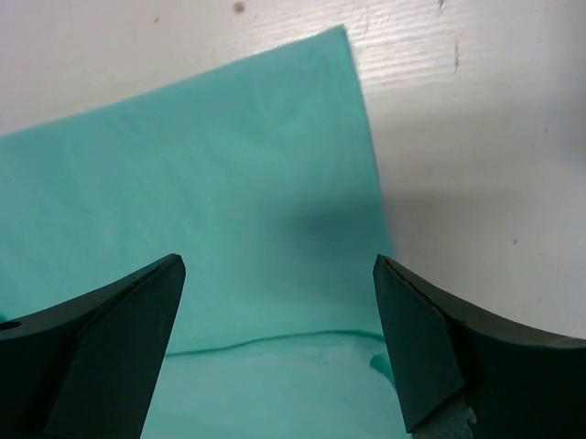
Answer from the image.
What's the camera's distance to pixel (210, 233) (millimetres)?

About 265 mm.

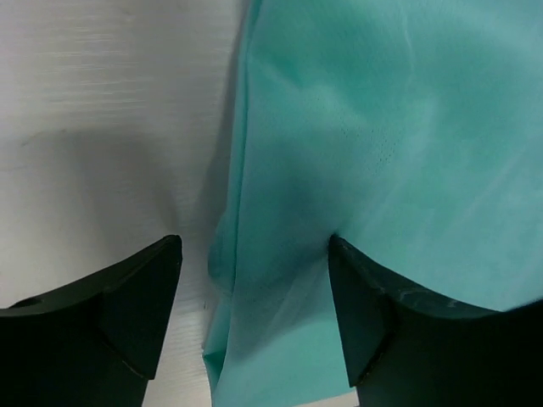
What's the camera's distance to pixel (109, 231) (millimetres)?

About 142 mm.

